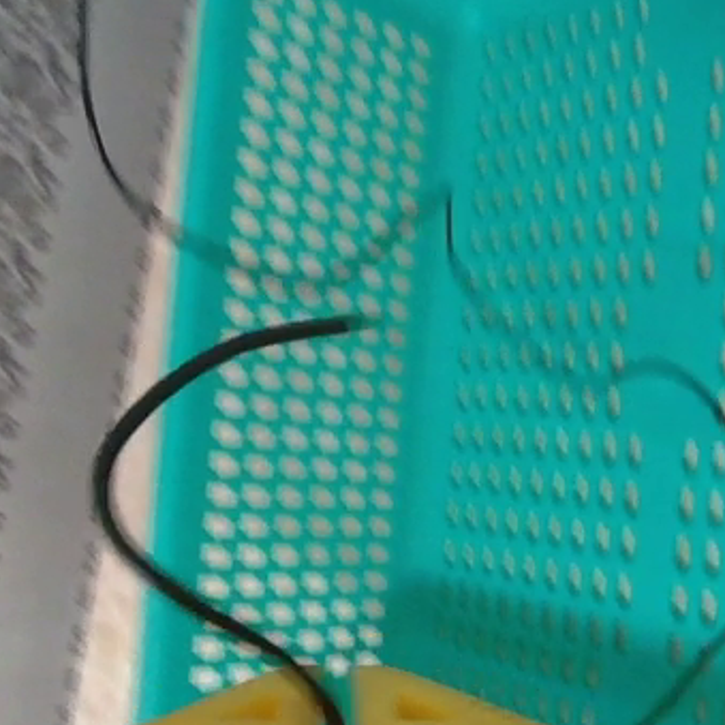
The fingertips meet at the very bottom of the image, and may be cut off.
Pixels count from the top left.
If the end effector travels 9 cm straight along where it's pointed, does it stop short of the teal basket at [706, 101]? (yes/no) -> yes
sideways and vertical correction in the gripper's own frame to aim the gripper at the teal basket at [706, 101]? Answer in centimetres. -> 11.9 cm right, then 3.9 cm up
